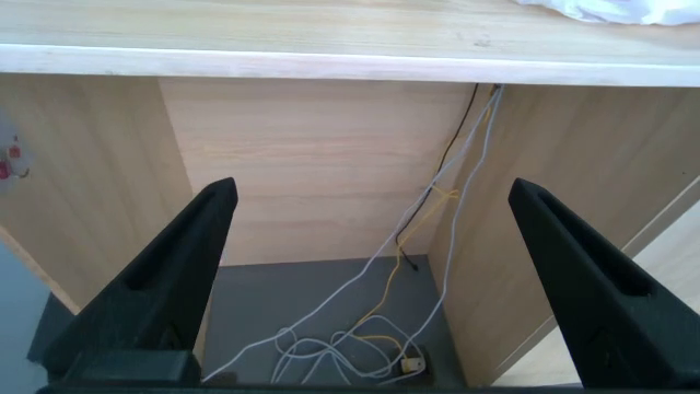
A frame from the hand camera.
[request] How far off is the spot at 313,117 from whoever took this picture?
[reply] Approximately 32.2 inches.
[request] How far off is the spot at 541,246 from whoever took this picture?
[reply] Approximately 4.5 inches.
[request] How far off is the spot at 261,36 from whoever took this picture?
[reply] Approximately 10.5 inches.
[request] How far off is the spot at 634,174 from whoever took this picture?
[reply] Approximately 20.3 inches.
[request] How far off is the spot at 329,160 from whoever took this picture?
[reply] Approximately 36.0 inches.
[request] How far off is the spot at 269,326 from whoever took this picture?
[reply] Approximately 41.8 inches.
